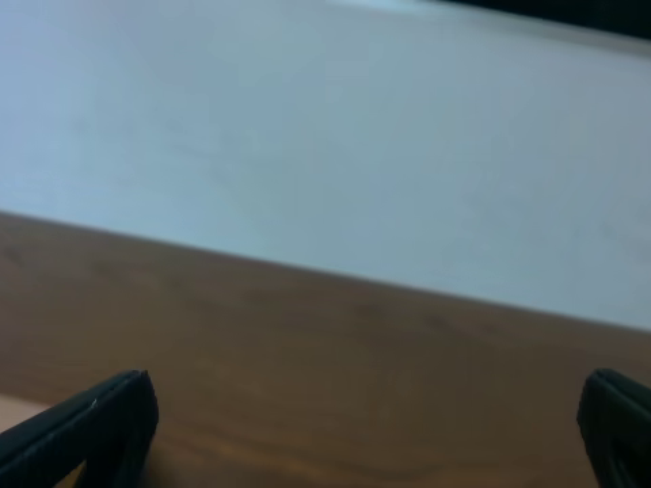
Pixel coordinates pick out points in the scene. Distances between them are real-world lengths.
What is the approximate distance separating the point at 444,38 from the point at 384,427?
438 millimetres

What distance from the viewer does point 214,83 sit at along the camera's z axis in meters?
0.559

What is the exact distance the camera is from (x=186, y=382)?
1.327 ft

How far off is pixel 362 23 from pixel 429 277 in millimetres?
345

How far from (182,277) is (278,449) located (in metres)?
0.295

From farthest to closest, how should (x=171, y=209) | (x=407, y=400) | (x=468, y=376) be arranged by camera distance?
(x=171, y=209)
(x=468, y=376)
(x=407, y=400)

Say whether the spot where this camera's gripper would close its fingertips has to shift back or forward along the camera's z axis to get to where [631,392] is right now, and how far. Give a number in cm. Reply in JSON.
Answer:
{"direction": "back", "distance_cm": 1.8}

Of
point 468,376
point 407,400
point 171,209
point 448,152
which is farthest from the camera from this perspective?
point 171,209

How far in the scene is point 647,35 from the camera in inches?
19.38

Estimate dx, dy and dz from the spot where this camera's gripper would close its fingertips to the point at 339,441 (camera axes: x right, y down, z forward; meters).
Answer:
(0.004, 0.128, 0.268)

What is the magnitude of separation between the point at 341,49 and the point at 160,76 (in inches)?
8.92

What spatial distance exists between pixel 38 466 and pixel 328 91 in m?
0.532

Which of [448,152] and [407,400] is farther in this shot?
[448,152]

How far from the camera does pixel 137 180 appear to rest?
61.3cm

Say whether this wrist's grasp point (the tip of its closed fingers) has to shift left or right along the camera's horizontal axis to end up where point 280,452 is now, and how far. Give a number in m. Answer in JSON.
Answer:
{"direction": "left", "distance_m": 0.043}

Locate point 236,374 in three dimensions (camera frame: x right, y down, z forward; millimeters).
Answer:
(-82, 123, 422)

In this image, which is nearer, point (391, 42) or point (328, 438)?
point (328, 438)

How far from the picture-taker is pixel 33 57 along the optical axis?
57.2cm

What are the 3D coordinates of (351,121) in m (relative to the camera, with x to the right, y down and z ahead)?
(0.035, -0.156, 0.559)

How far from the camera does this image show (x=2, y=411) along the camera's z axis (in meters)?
0.352

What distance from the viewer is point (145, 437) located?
9.7 centimetres

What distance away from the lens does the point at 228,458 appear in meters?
0.335

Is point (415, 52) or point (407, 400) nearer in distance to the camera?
point (407, 400)

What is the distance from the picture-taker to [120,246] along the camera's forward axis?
632 millimetres

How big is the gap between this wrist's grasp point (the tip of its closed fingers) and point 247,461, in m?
0.279

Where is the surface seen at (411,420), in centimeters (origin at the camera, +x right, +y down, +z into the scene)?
(7.9, 16.0, 39.3)

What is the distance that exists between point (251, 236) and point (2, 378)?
0.315 meters
